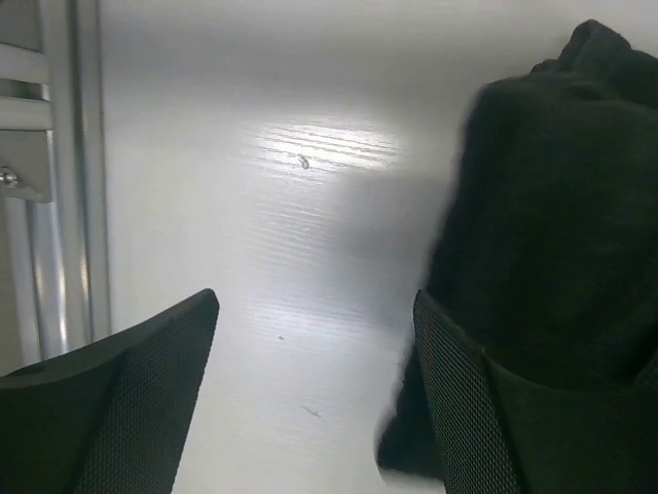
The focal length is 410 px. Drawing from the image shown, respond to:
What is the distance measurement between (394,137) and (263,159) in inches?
3.03

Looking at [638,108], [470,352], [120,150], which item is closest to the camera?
[470,352]

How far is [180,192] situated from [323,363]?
5.62 inches

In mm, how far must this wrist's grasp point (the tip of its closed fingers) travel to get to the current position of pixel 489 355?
75

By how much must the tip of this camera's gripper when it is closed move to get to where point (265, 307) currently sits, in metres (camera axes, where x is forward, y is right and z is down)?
(0.113, -0.033, 0.018)

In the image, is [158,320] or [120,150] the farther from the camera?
[120,150]

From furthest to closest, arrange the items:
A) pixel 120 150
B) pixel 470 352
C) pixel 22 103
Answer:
pixel 120 150 > pixel 22 103 > pixel 470 352

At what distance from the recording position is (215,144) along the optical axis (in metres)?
0.242

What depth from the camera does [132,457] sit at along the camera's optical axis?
0.289 ft

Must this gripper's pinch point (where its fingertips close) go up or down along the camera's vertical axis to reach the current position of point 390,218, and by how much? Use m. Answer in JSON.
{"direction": "up", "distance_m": 0.037}

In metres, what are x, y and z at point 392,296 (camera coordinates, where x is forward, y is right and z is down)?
(0.246, 0.040, 0.026)

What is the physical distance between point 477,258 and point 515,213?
0.97 inches

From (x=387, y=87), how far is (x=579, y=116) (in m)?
0.095

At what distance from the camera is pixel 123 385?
0.275 ft

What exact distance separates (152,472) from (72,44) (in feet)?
0.781

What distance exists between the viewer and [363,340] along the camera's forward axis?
0.837ft

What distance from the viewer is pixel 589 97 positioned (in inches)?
6.38

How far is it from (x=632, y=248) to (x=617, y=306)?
0.024 meters

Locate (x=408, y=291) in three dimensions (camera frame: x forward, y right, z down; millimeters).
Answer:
(243, 50, 23)

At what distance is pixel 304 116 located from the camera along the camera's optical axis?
227 mm

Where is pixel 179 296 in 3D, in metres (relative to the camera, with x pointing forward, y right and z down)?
(0.273, -0.099, 0.029)

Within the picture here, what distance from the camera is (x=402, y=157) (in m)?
0.223

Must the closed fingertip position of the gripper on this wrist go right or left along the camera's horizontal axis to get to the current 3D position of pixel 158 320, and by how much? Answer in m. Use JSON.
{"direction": "left", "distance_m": 0.040}

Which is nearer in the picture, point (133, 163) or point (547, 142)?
point (547, 142)

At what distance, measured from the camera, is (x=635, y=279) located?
159mm

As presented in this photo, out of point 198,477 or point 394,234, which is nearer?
point 394,234

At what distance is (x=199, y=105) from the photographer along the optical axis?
238 millimetres
